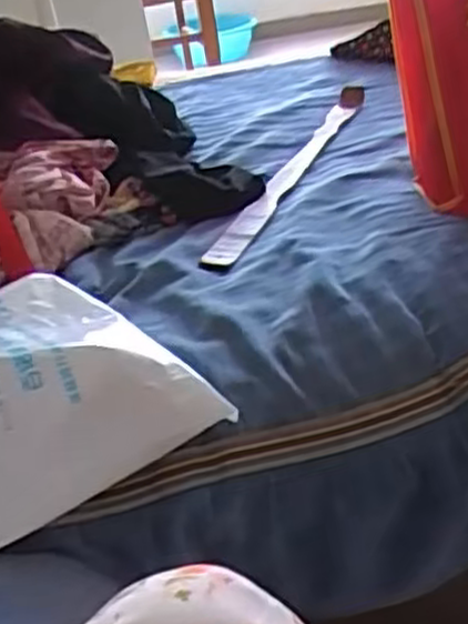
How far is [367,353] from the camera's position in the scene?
64.1 centimetres

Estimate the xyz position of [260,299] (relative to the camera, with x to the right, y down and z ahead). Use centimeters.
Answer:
(2.3, -1.1, 71.5)

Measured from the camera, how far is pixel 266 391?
0.62 metres

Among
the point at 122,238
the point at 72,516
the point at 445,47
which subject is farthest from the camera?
the point at 122,238

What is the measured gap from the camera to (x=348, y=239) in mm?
799

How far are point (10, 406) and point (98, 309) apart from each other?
12.6 cm

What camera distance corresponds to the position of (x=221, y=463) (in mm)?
591

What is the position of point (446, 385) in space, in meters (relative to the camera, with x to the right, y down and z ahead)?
(0.161, 0.056, 0.614)

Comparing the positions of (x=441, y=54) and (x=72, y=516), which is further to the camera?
(x=441, y=54)

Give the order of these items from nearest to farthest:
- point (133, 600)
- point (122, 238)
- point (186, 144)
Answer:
point (133, 600), point (122, 238), point (186, 144)

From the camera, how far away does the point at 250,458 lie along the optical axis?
1.952 feet

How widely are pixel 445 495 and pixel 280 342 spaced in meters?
0.17

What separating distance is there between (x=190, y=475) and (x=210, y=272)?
0.815 ft

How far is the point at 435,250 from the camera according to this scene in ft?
2.36

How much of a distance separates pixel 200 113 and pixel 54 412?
2.421ft

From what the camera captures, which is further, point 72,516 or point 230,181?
point 230,181

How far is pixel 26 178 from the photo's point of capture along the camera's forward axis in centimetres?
88.0

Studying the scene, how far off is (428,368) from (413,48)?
37.3 centimetres

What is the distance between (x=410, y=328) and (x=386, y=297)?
0.04 meters

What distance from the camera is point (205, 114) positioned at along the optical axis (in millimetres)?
1205

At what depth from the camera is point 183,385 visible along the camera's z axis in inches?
23.57

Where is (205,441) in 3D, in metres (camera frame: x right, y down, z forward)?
(-0.019, 0.091, 0.591)

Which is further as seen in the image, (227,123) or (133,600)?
(227,123)
